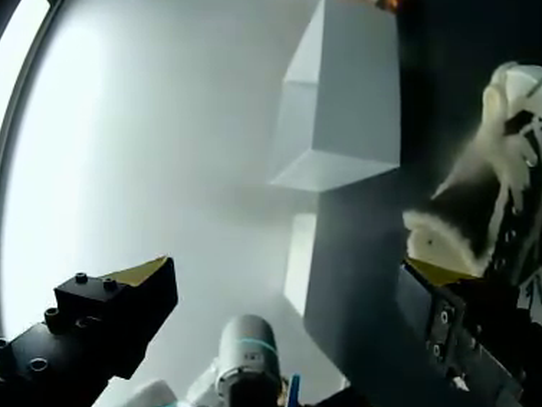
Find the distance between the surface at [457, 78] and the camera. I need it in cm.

29.0 cm

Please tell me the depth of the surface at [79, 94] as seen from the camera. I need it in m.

1.495 m

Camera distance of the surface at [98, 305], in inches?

2.8 in

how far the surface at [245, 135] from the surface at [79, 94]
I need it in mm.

1069 mm

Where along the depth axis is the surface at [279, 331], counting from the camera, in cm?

165.9 cm

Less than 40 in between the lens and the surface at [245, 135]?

No

